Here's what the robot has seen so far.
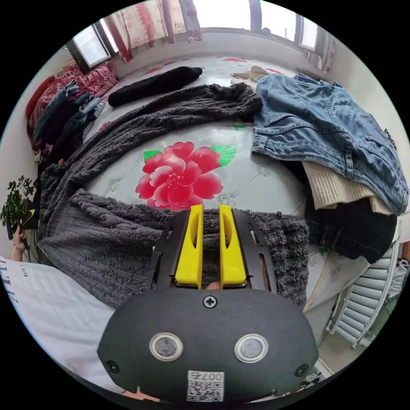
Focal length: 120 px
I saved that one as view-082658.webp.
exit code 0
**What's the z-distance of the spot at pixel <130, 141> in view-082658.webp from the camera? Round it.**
0.27 meters

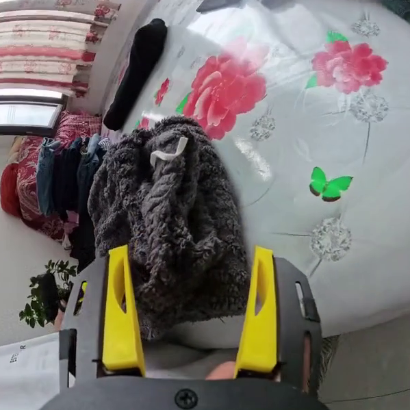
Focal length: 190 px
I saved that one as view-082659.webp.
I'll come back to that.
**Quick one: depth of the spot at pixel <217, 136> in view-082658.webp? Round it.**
0.27 meters

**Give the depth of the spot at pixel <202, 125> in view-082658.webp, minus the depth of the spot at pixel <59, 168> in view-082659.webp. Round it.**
-0.42 meters

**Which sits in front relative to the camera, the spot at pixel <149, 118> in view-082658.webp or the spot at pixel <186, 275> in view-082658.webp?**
the spot at pixel <186, 275> in view-082658.webp

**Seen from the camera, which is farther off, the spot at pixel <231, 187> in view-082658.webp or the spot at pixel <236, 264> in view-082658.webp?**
the spot at pixel <231, 187> in view-082658.webp

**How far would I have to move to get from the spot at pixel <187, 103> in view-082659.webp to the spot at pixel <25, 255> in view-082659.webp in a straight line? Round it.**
1.60 meters

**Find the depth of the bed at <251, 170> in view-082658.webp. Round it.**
0.23 meters

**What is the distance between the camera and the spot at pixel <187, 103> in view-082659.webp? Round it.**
0.35 meters

